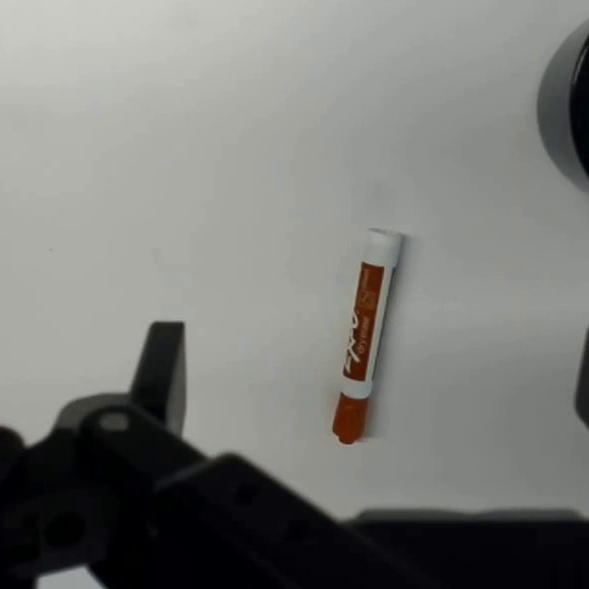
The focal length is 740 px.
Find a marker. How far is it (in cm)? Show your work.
Position in the image: (364, 334)
Edge pixels: (343, 442), (385, 231)
Apparent span = √((385 - 343)² + (442 - 231)²) = 215 px
Real span ≈ 12.0 cm
Distance from the camera = focal length × real span / apparent span = 740 × 12.0 / 215 = 41.3 cm
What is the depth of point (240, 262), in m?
0.416
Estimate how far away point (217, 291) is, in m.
0.422
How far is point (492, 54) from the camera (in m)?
0.368
